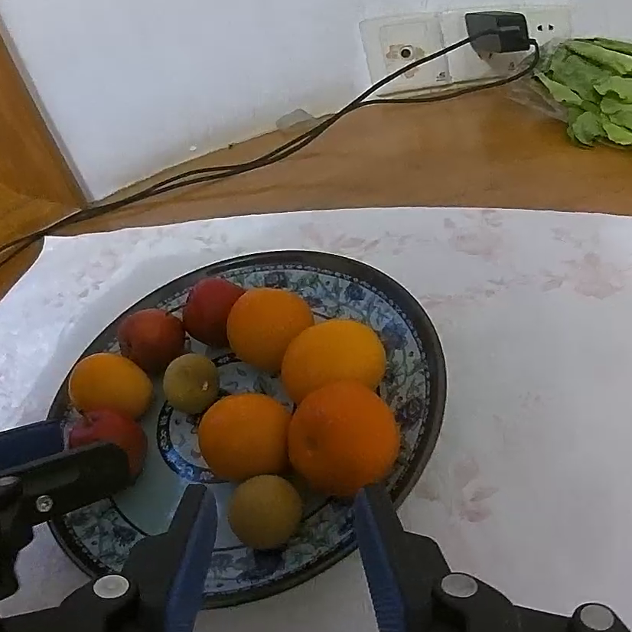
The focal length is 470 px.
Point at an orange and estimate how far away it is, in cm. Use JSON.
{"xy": [340, 434], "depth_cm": 13.6}
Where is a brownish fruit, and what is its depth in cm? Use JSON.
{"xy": [209, 302], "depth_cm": 20.6}
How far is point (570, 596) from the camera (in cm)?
11.5
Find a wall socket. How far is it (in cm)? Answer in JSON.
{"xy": [395, 40], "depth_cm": 38.8}
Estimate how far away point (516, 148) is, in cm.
30.9
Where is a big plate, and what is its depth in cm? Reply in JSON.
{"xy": [98, 537], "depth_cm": 16.3}
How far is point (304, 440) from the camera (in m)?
0.143
